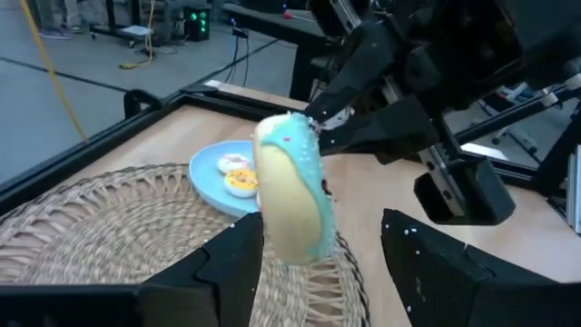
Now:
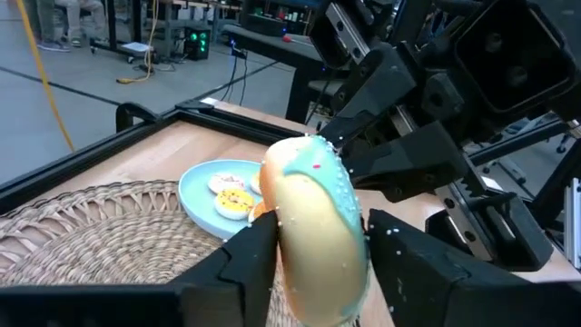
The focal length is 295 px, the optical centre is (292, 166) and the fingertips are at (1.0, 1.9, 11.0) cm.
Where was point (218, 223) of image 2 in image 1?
[228, 202]
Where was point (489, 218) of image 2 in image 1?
[468, 180]
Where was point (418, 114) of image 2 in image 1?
[402, 85]
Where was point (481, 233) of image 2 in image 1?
[458, 193]
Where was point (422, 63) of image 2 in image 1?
[408, 34]
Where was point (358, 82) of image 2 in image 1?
[344, 59]
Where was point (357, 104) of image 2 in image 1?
[341, 80]
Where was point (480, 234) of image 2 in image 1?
[456, 193]
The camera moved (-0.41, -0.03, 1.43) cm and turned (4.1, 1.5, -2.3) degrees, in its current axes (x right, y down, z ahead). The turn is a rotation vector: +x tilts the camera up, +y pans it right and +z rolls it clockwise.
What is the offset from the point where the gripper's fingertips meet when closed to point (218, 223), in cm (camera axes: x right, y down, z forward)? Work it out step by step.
Same point in image 1: (228, 202)
Lens distortion: small
Without the rotation = (228, 202) rotated by (-4.1, -1.5, 2.3) degrees = (217, 221)
Disparity in y = 221 - 223 = -2 px, too small to triangulate
Depth by eye: about 32.7 cm
Right of the camera = (x - centre x) * depth / focal length = (218 - 292) * 32.7 / 295 = -8.2 cm
Down from the camera = (y - centre y) * depth / focal length = (223 - 166) * 32.7 / 295 = 6.3 cm
From the fingertips = (right, down, depth) - fingertips = (-8.2, 6.3, 32.7) - (1.0, 1.9, 11.0) = (-9.2, 4.4, 21.7) cm
If I closed now, would that point be between the fingertips? no
